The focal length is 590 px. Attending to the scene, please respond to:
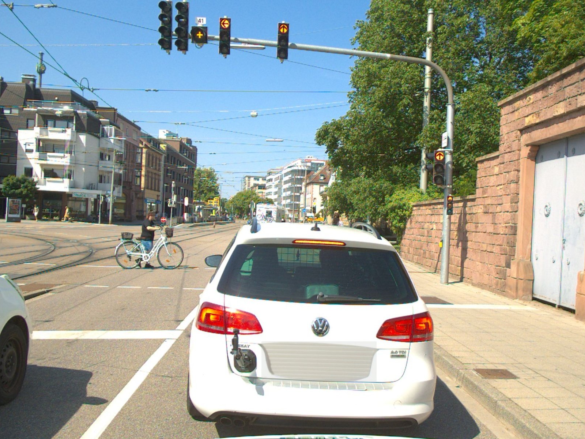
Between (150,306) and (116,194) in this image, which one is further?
(116,194)

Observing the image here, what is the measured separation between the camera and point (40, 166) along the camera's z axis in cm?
6985

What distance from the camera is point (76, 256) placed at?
20.1 meters

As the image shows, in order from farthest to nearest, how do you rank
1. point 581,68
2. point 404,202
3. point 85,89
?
1. point 404,202
2. point 85,89
3. point 581,68

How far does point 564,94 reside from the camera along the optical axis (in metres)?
9.97

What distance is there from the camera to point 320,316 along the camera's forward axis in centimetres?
359

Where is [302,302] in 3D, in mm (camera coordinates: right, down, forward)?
(60, 480, 3588)

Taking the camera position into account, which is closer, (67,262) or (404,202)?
(67,262)

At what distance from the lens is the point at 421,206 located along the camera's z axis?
65.6ft

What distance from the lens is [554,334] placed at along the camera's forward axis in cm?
767

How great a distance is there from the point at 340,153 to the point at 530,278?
1704cm

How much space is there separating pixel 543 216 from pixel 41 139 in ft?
220

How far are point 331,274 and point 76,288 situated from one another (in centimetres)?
908

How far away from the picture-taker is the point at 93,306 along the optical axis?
31.2 ft

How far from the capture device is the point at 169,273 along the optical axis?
1498cm

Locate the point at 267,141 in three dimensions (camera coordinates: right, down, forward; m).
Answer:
(-2.51, -7.35, 57.97)

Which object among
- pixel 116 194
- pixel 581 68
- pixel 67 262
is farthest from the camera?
pixel 116 194

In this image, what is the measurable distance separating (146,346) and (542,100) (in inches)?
324

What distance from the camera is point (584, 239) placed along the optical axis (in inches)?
382

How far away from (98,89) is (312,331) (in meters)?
18.5

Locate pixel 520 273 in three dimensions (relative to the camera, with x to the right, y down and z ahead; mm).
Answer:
(4457, 1009, 11548)

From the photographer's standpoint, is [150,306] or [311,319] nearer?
[311,319]

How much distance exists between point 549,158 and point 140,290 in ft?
26.9
